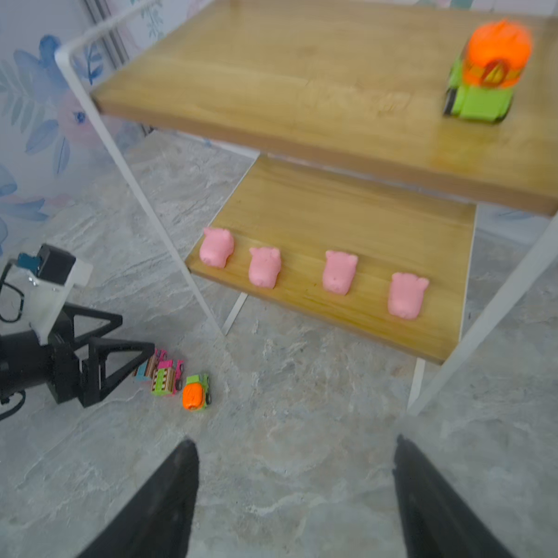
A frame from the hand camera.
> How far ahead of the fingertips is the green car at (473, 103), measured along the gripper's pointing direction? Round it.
11 cm
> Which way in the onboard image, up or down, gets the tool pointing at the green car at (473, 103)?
Up
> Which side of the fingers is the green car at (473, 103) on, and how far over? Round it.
Right by 9 cm
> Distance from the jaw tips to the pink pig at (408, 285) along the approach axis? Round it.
19 cm
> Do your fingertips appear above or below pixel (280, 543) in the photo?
Above
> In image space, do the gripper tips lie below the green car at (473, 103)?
Yes
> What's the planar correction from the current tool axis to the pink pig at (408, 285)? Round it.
Right by 11 cm; down by 5 cm
